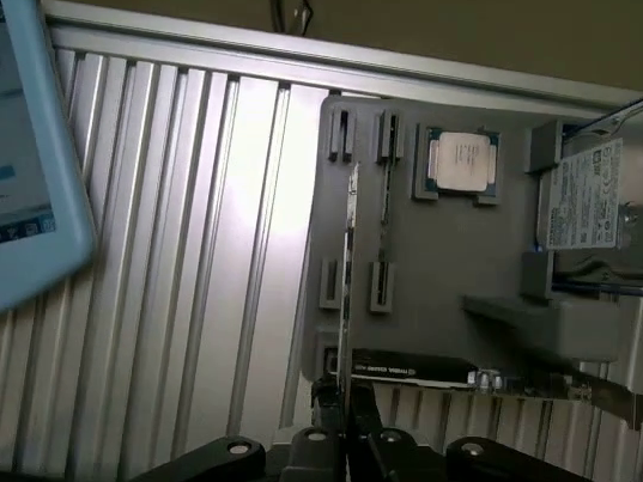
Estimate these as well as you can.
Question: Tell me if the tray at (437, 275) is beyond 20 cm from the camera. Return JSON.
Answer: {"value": true}

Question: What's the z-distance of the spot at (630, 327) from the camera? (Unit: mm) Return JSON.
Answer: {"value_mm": 372}

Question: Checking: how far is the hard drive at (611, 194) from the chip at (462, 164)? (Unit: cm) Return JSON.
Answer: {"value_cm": 10.1}

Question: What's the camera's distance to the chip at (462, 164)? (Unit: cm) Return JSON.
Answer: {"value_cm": 34.6}

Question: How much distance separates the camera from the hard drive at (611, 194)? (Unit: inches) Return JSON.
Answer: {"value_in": 10.7}

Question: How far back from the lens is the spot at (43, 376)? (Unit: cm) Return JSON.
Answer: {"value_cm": 34.2}

